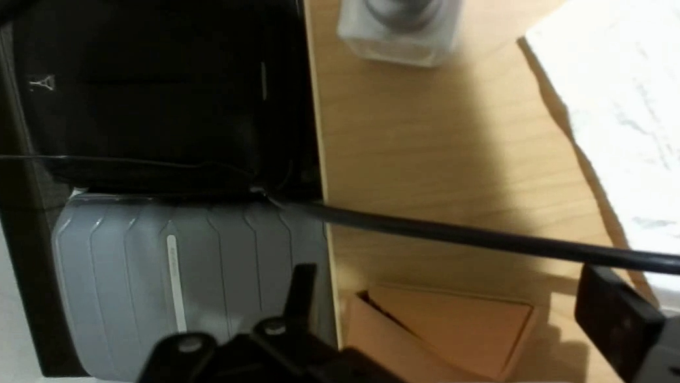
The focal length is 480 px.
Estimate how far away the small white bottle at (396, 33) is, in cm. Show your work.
Real size ≈ 2.9 cm
Opposite edges: (338, 33), (456, 33)
Apparent size = 456 - 338 = 118 px
Distance from the camera = focal length × real size / apparent size = 480 × 2.9 / 118 = 11.8 cm
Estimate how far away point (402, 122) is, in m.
0.176
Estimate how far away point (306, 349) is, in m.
0.107
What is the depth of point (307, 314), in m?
0.126
